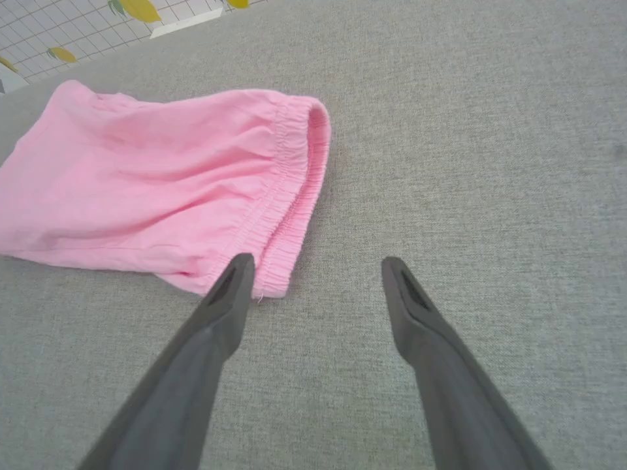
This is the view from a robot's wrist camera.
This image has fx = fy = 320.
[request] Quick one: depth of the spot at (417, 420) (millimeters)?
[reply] 142 millimeters.
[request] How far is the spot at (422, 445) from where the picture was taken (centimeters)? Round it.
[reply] 14 centimeters.
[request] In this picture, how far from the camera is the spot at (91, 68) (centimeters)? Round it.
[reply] 37 centimeters.
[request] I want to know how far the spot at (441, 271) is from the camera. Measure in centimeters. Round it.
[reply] 16 centimeters.
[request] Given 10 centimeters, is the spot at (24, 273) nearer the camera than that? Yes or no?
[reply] No.
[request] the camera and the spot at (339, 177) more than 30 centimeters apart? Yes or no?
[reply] No.
